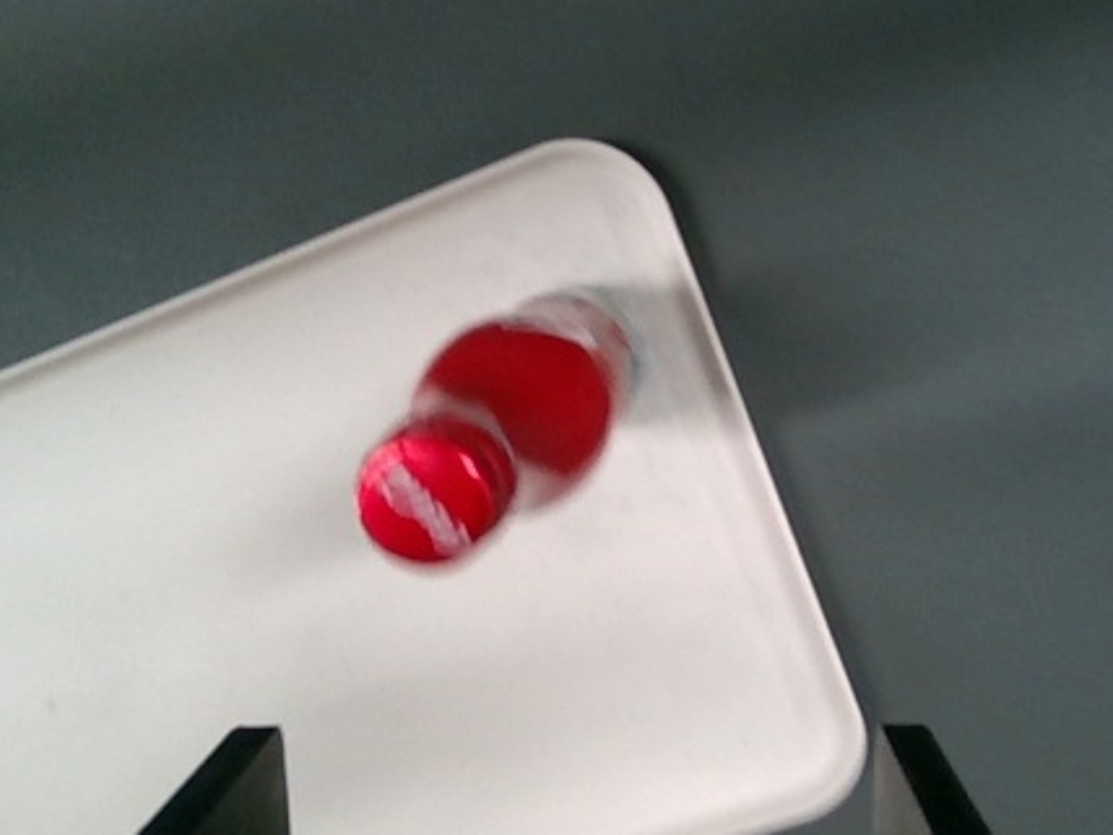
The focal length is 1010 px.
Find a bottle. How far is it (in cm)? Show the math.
Position in the image: (513, 407)
Endpoints: (429, 363), (560, 494)
Apparent size = √((560 − 429)² + (494 − 363)²) = 185 px
Actual size ≈ 4.4 cm
Distance from the camera = focal length × actual size / apparent size = 1010 × 4.4 / 185 = 24.0 cm
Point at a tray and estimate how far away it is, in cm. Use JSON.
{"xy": [92, 563], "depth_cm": 38.5}
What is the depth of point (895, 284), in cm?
34.9
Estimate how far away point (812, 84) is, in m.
0.34
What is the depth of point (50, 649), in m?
0.39
